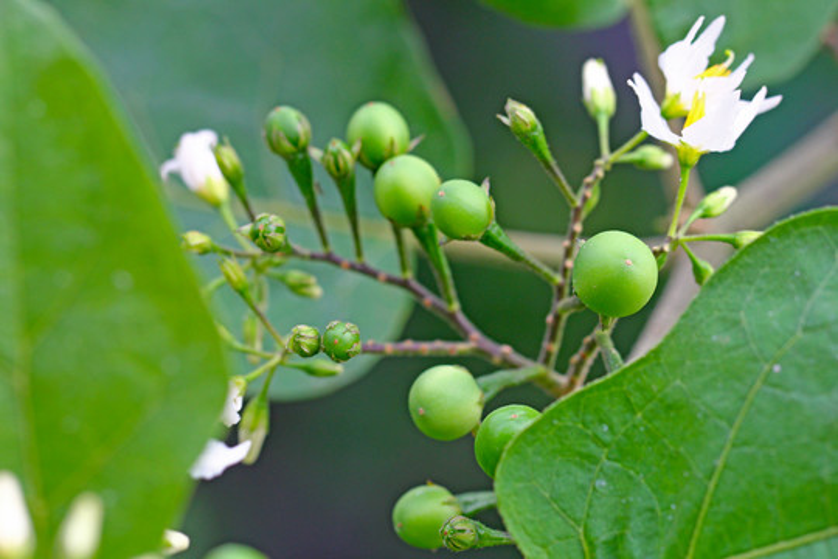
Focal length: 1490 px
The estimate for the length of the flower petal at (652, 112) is 0.012 m.
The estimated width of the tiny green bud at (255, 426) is 0.005 m.
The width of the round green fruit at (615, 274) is 0.012 m.
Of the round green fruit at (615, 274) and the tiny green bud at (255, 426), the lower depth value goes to the round green fruit.
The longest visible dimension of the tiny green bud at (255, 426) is 0.011 m.
